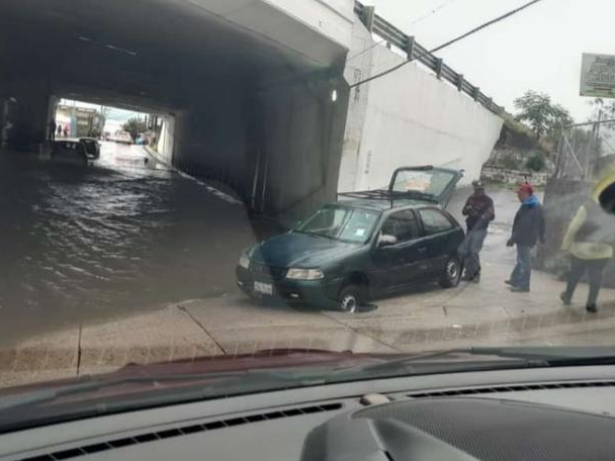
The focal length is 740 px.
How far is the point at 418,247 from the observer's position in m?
6.15

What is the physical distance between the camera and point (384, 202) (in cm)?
639

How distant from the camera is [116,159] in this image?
585 cm

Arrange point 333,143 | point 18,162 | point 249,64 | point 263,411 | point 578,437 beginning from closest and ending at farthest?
point 578,437 < point 263,411 < point 18,162 < point 333,143 < point 249,64

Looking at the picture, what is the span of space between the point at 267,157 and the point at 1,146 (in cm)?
455

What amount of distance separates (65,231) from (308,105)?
12.3 feet

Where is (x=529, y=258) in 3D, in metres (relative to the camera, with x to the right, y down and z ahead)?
(2.03, 0.25, 6.69)

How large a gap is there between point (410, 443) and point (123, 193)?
5.25 m

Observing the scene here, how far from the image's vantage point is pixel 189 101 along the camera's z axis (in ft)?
27.4

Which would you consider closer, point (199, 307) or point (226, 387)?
point (226, 387)

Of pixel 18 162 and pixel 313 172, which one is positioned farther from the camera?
pixel 313 172

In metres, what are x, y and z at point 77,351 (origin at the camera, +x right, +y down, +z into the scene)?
(-1.30, 0.69, 4.25)

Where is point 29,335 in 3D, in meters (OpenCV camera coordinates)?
(-1.68, 0.63, 4.54)

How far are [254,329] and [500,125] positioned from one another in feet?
11.9

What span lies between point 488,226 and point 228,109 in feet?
14.0

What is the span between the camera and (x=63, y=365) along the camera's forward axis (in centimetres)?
389

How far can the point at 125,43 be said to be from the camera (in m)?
8.50

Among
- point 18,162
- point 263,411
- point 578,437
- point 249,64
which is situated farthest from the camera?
point 249,64

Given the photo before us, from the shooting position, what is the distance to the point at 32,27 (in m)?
6.70

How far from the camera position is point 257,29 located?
29.5 feet

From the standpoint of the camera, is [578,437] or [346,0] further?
[346,0]

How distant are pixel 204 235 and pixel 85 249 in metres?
1.59

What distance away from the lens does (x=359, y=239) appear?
5.94m
